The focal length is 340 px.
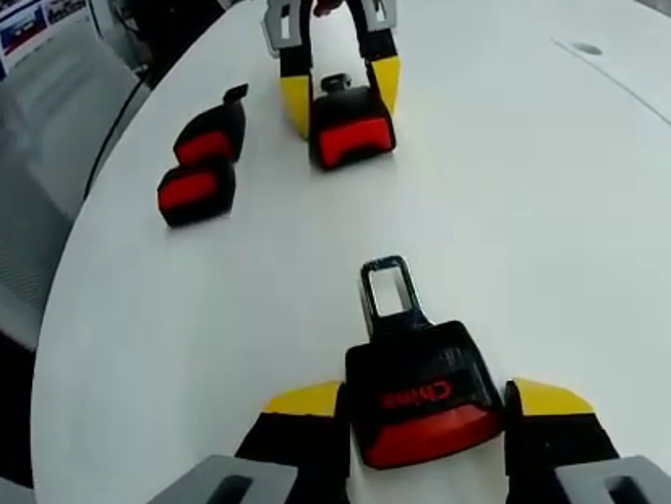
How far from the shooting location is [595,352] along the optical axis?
107mm

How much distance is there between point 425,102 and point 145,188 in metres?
0.252

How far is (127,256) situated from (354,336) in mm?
182

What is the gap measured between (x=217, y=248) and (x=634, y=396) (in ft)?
0.738

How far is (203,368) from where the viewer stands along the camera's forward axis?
5.97 inches

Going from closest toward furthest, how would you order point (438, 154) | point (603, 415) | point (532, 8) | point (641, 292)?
point (603, 415) < point (641, 292) < point (438, 154) < point (532, 8)

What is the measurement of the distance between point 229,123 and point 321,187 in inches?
4.04

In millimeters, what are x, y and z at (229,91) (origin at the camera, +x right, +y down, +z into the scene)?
(-128, -175, 345)

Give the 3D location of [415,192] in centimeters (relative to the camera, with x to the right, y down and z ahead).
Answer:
(4.5, -3.4, 18.8)

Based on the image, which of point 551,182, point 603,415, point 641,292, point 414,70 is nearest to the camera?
point 603,415

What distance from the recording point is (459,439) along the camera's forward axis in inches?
3.63

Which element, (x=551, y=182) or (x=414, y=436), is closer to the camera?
(x=414, y=436)

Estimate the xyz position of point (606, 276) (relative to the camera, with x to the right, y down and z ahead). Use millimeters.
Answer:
(126, 13, 124)

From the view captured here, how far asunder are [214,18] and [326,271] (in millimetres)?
1352

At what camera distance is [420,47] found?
1.079 ft

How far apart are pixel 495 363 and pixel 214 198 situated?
18.1cm

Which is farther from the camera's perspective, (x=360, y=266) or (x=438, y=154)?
(x=438, y=154)

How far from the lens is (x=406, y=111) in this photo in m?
0.244

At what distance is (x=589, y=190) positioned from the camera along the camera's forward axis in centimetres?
15.7

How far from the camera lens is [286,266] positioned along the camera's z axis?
17.7 centimetres

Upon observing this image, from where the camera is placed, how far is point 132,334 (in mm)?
175

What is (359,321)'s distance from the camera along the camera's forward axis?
0.485 feet

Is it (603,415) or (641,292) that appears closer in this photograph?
(603,415)
